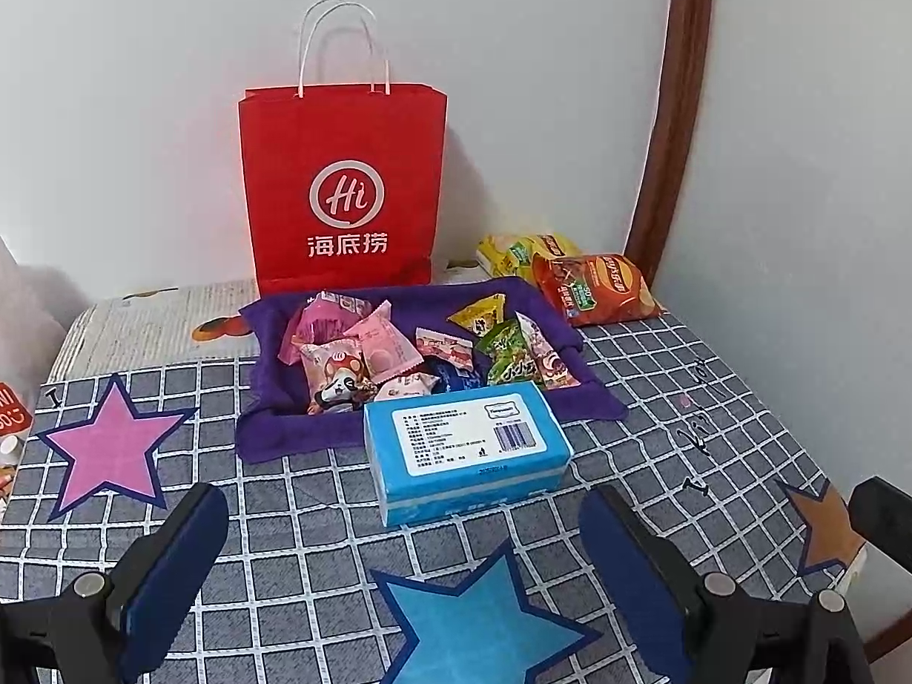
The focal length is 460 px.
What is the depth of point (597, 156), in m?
0.674
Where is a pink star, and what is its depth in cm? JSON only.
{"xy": [108, 450], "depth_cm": 37.5}
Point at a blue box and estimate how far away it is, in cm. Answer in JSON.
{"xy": [467, 450], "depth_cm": 34.1}
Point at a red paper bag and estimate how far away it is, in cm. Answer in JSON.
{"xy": [339, 162], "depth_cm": 45.8}
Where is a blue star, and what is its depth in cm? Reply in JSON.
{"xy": [479, 645], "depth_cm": 27.0}
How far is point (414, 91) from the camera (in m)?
0.463
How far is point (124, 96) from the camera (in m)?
0.420
